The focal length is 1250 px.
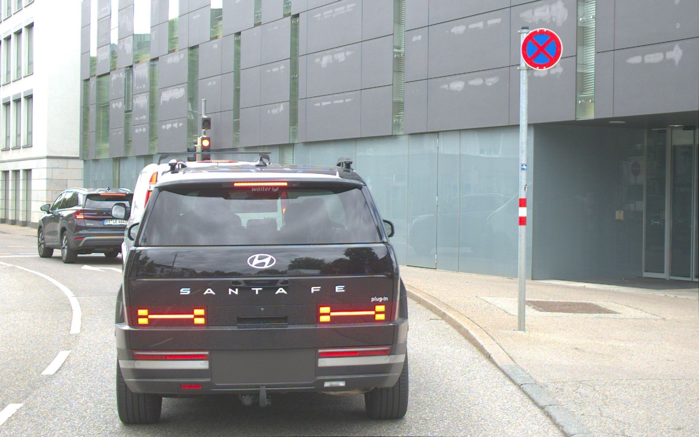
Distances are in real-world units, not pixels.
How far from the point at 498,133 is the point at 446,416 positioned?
1515cm

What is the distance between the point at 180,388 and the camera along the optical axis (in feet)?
23.9

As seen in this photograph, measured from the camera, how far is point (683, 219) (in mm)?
22769

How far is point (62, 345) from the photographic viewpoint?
41.5 ft

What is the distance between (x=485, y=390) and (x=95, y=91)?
49743 millimetres

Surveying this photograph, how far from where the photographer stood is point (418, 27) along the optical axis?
85.4ft

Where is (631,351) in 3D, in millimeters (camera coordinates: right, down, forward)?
(2643, 1270, 11608)

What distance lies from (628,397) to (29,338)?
6.95 meters

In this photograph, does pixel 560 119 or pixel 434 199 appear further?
pixel 434 199

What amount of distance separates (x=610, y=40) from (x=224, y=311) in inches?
558

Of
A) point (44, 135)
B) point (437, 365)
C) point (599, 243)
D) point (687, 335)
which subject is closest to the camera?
point (437, 365)

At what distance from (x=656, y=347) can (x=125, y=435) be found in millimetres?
5904

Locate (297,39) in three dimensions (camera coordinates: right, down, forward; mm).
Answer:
(-1250, -4408, 31795)

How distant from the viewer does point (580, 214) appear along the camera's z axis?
22516mm

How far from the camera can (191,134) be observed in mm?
39501

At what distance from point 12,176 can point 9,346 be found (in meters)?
55.4

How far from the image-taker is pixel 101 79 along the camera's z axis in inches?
1982

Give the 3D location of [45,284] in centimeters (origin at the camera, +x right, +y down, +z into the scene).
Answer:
(-496, 115, 2053)

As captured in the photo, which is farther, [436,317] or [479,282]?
[479,282]

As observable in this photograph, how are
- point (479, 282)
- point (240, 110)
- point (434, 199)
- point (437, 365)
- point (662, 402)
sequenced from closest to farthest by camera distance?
point (662, 402) → point (437, 365) → point (479, 282) → point (434, 199) → point (240, 110)

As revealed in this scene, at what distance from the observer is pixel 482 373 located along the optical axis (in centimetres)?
1050

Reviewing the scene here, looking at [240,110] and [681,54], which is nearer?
[681,54]

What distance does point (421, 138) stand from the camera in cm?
2615
